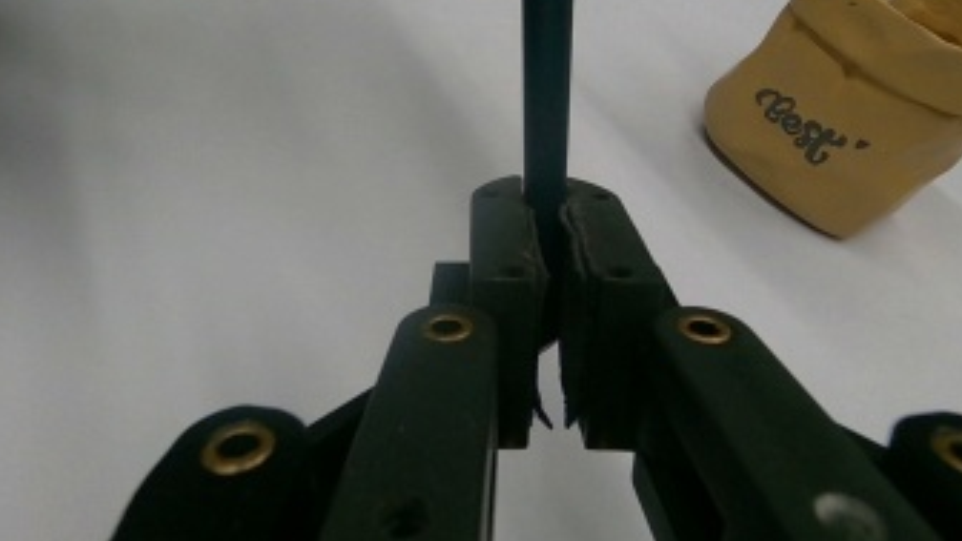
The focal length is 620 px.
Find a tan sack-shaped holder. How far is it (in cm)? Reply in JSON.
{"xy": [851, 110], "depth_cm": 19.5}
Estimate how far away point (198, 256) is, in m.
0.161
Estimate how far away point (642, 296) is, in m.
0.071
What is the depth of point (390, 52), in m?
0.243
